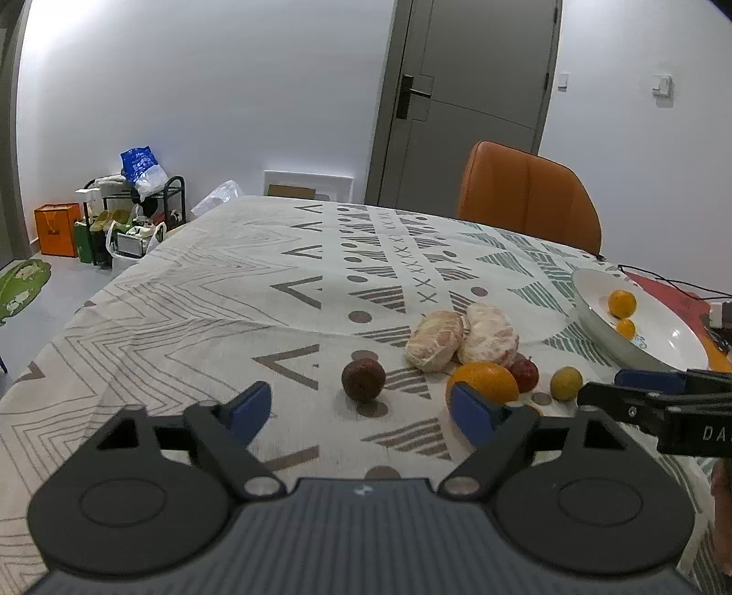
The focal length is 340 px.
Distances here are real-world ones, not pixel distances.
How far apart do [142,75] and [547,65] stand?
2202 mm

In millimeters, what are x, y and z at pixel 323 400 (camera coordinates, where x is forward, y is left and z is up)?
(193, 23, -55)

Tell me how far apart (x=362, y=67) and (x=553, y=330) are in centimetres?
159.5

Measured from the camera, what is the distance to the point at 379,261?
36.0 centimetres

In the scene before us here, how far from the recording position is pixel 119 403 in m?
0.16

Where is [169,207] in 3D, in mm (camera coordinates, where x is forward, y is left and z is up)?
(1621, 1074, 548)

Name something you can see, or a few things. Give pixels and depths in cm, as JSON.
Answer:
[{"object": "orange", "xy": [483, 381], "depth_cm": 17.5}, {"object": "dark round fruit", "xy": [364, 379], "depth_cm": 19.1}]

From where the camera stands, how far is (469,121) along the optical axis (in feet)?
4.91

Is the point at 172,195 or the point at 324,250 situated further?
the point at 172,195

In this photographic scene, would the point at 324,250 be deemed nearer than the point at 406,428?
No

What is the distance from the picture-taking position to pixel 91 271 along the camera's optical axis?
60.04 inches

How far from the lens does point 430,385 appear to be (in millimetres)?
218

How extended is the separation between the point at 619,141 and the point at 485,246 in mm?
1117

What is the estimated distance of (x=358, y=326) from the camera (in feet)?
0.86

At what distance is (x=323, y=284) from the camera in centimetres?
29.3

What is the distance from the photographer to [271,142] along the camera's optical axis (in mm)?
1535

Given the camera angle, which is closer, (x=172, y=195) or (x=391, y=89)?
(x=391, y=89)

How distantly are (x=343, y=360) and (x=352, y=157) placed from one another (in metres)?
1.58
